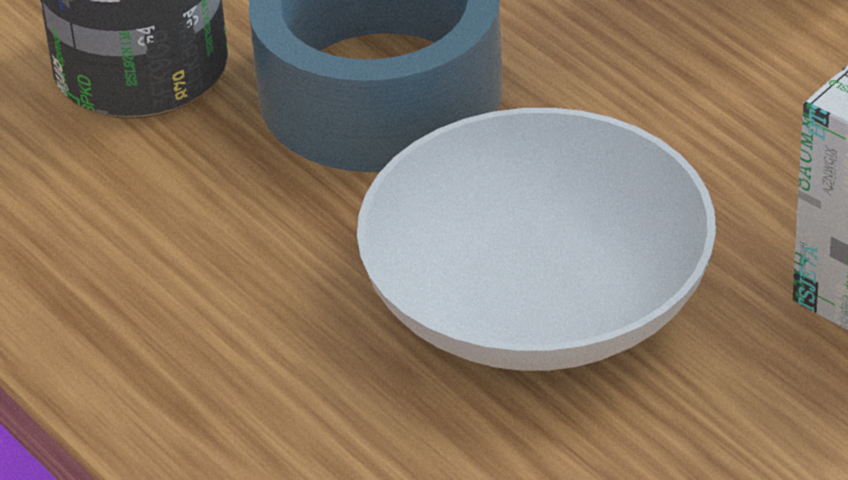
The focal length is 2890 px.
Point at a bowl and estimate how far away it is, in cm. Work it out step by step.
Pixel: (536, 237)
Edge pixels: (358, 239), (713, 239)
Size in the image = 713 − 358 = 355 px
Actual size ≈ 13.2 cm
Depth = focal length × actual size ÷ size in the image = 2890 × 13.2 ÷ 355 = 107.5 cm
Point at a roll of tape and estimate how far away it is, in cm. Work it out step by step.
Pixel: (372, 93)
Edge pixels: (257, 86), (502, 86)
Size in the image = 502 − 257 = 245 px
Actual size ≈ 10.0 cm
Depth = focal length × actual size ÷ size in the image = 2890 × 10.0 ÷ 245 = 118.0 cm
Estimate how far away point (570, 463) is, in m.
1.039
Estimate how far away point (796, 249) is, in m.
1.075
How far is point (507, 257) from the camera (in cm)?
111.4
